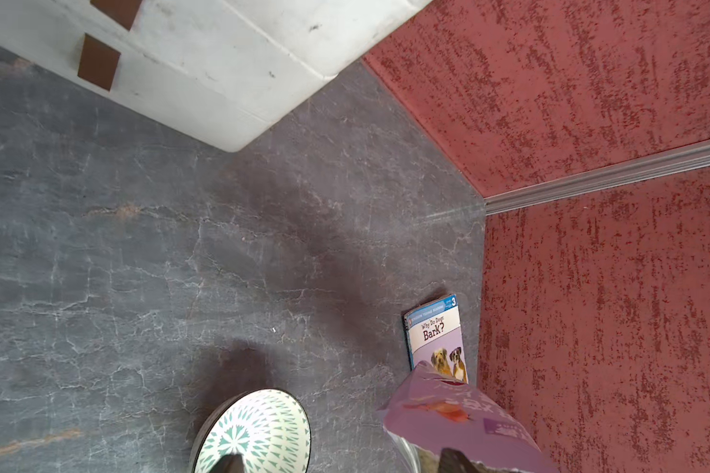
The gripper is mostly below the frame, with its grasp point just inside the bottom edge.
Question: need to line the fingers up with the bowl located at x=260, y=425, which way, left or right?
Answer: left

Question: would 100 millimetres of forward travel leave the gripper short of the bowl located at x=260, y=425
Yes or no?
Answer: yes

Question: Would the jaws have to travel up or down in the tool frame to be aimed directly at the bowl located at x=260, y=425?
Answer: down

